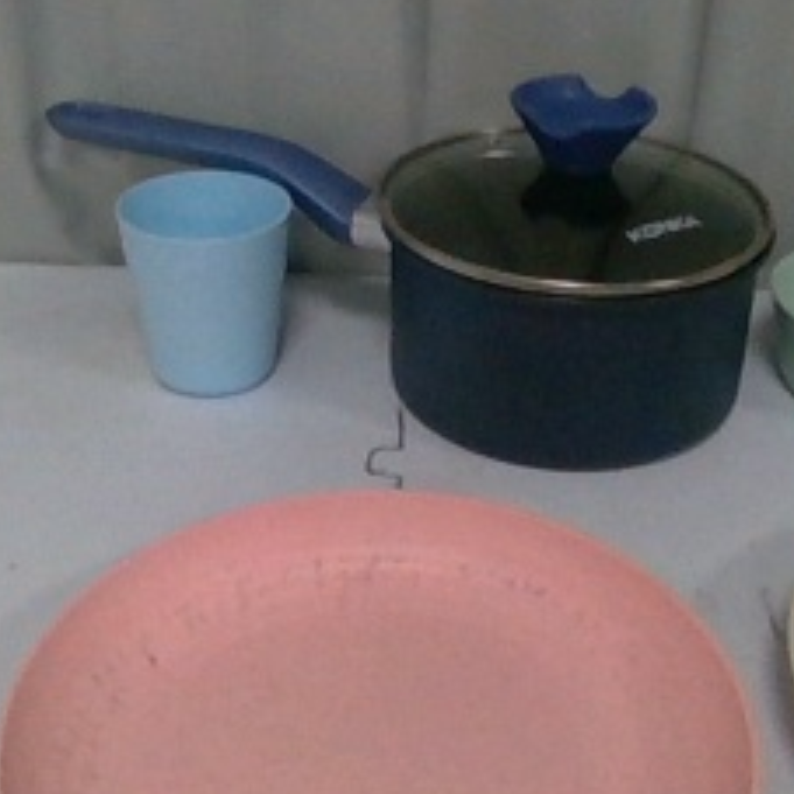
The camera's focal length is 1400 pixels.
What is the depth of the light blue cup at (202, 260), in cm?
64.9
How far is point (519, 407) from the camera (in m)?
0.57
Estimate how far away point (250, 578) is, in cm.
50.2
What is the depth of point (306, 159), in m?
0.64
